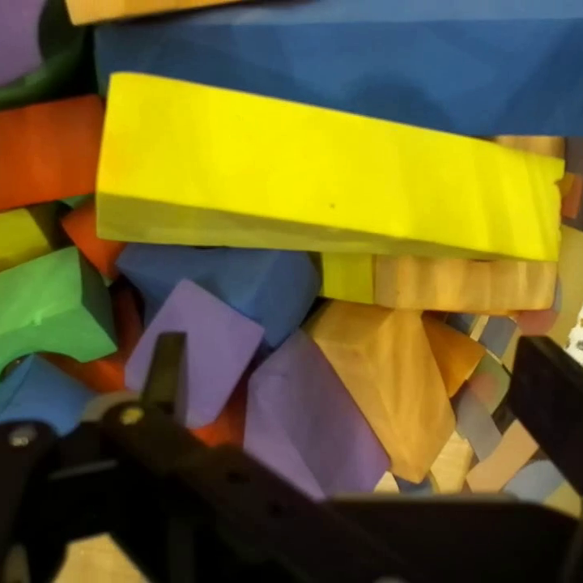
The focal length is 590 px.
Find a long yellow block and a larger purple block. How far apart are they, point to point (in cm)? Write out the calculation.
Long yellow block: at (328, 170), depth ≈ 18.4 cm
Larger purple block: at (311, 422), depth ≈ 24.1 cm
Offset across the image ≈ 9.0 cm
Depth offset = 24.1 - 18.4 = 5.7 cm
Distance = sqrt(offset across the image^2 + depth offset^2) = sqrt(9.0^2 + 5.7^2) = 10.7 cm
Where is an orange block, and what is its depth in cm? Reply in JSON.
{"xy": [385, 381], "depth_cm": 24.1}
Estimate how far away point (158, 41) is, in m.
0.197
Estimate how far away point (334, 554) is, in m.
0.072
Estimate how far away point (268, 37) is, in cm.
19.1
